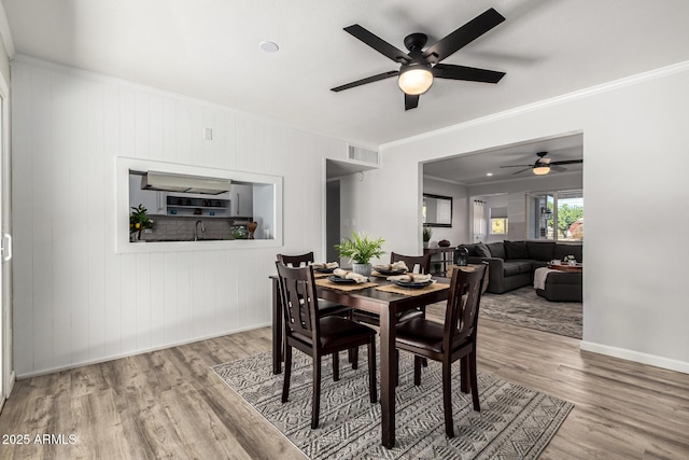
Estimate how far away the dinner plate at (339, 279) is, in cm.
228.0
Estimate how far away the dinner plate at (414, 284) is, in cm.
213.1
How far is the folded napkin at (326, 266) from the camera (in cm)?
288.1
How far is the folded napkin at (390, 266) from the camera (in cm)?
272.9
